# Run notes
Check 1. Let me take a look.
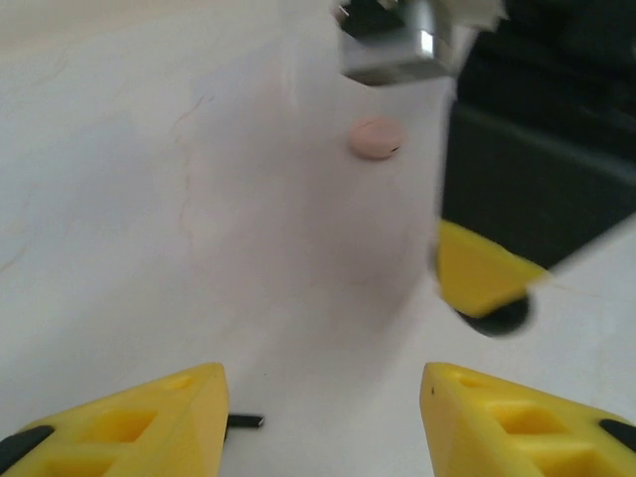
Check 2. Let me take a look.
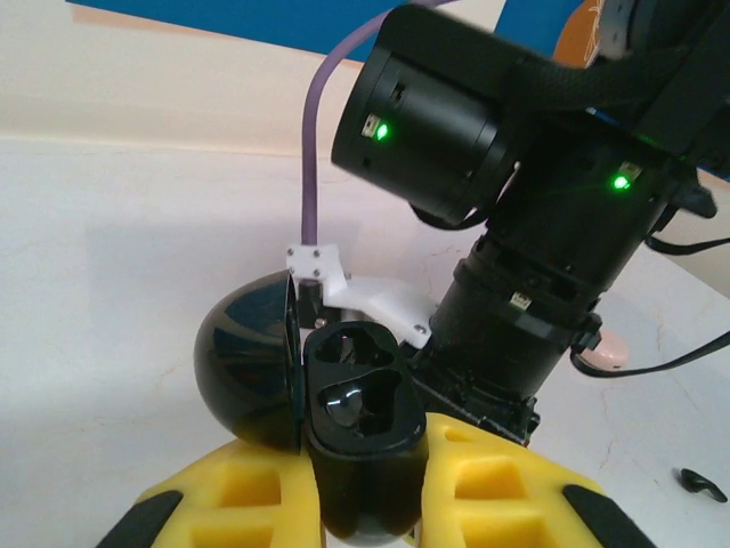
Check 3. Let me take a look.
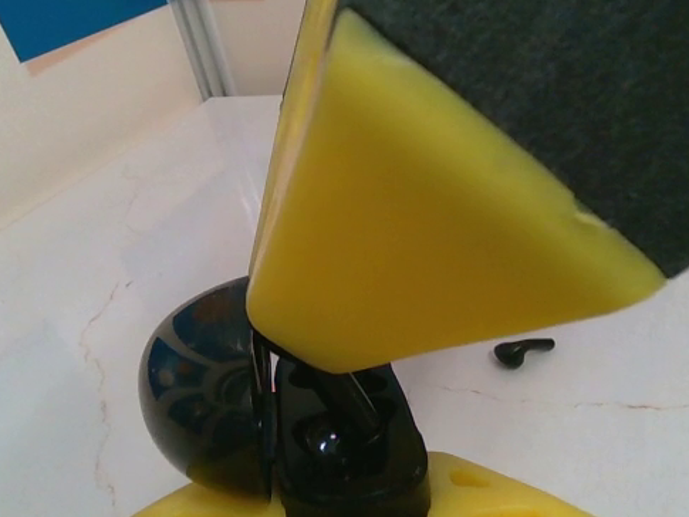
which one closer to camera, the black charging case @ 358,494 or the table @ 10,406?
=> the black charging case
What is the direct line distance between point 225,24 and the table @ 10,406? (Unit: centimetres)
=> approximately 63.3 cm
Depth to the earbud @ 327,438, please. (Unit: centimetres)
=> approximately 7.7 cm
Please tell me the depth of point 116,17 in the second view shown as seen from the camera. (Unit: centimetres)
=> approximately 44.4 cm
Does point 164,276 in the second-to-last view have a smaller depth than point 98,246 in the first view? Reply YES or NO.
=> NO
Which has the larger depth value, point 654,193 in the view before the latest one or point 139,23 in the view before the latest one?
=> point 139,23 in the view before the latest one
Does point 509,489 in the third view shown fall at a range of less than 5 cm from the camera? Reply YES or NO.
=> NO
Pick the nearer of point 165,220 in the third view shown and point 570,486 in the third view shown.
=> point 570,486 in the third view shown
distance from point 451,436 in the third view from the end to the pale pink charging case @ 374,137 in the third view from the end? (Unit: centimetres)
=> approximately 29.7 cm
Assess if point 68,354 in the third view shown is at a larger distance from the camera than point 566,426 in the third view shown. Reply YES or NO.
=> YES
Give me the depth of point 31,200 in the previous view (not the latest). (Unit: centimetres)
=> approximately 37.1 cm
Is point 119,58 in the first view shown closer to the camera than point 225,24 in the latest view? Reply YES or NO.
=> YES
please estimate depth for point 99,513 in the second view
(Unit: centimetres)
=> approximately 20.5 cm
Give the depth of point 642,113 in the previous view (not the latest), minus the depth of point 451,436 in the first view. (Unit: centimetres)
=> 6.3 cm
